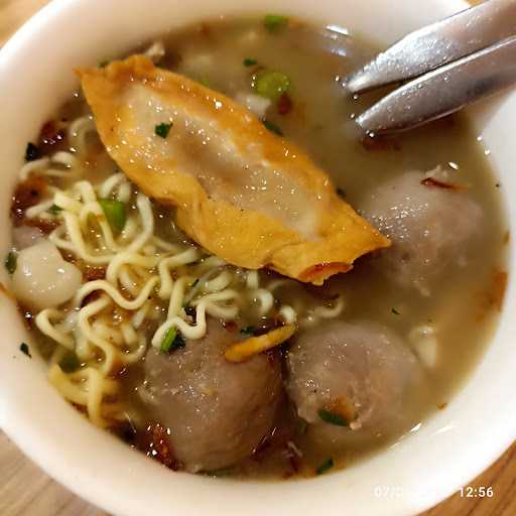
Operator: I'm curious how wide the fried wonton is. Roughly is fine.
Robot: I'd put it at 3 cm.
Operator: Looking at this photo, what's the depth of the meatball near (213,399)? Roughly is fine.
Robot: Roughly 21 cm from the viewpoint.
Operator: Checking: how far is the fried wonton from my camera right now? Roughly is fine.
Robot: Approximately 23 cm.
Operator: What would you say the width of the meatball near (213,399) is? Roughly is fine.
Robot: It measures about 3 cm.
Operator: Camera distance of the chopped green onion near (271,84)? Roughly is fine.
Robot: Looks like 25 cm.
